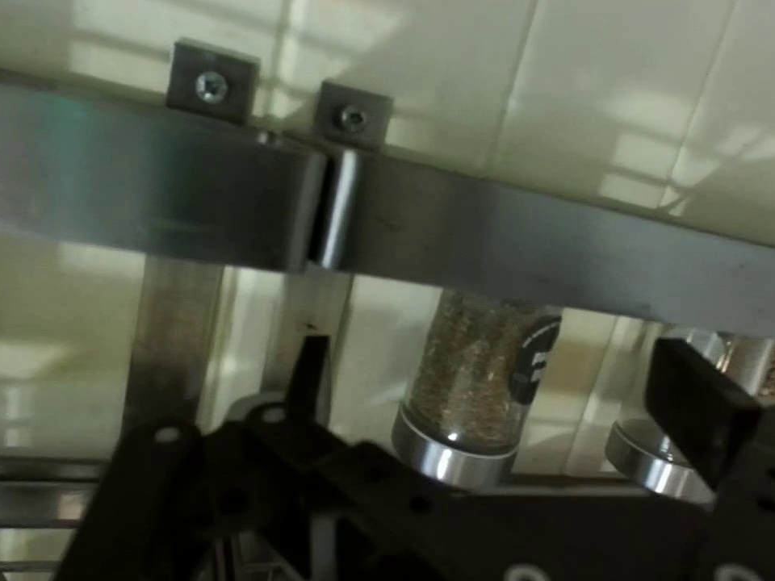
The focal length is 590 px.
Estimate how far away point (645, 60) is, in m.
0.23
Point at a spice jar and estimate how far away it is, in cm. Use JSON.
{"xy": [462, 416], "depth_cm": 19.2}
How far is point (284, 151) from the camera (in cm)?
11.3
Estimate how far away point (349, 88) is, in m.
0.19
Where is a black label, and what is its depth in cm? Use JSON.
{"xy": [541, 337], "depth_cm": 18.4}
